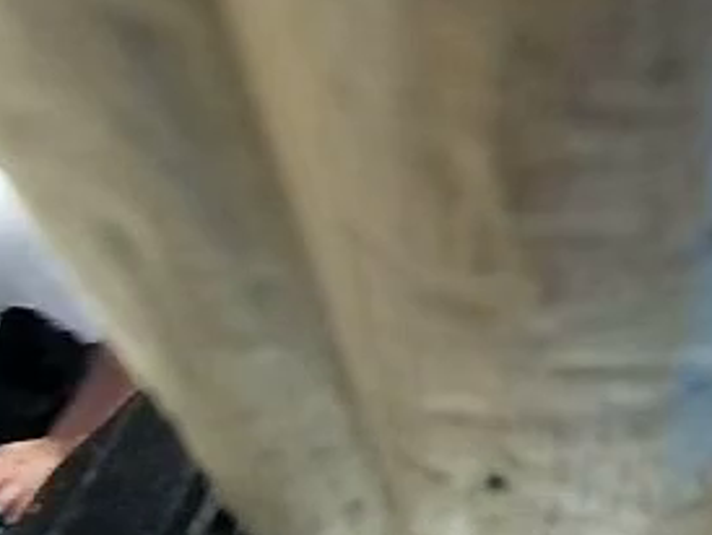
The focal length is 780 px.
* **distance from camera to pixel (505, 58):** 0.045m
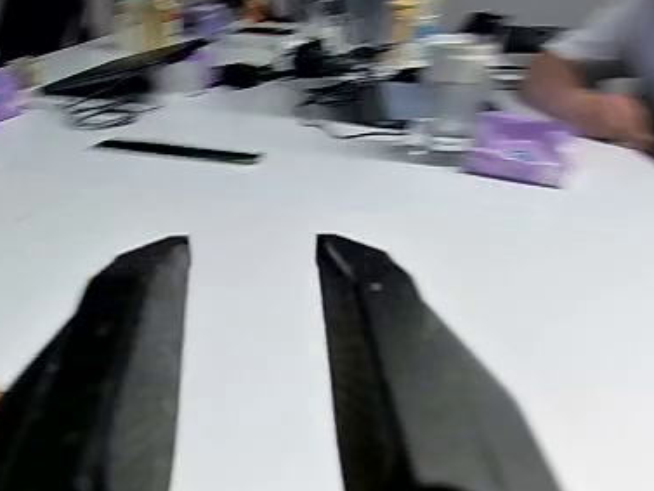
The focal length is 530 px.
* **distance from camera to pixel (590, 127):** 0.849m
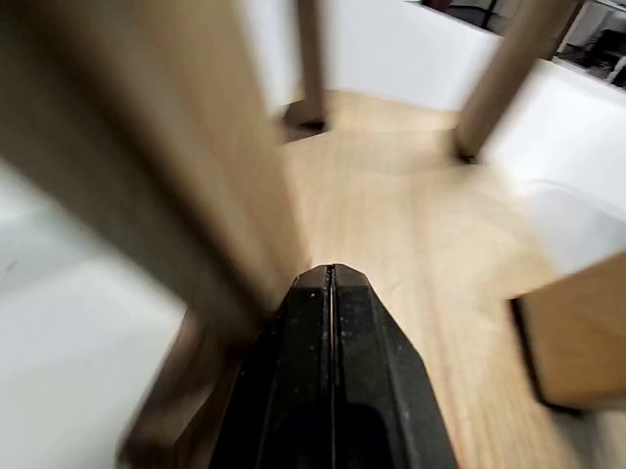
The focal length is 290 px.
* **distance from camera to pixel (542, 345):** 0.095m
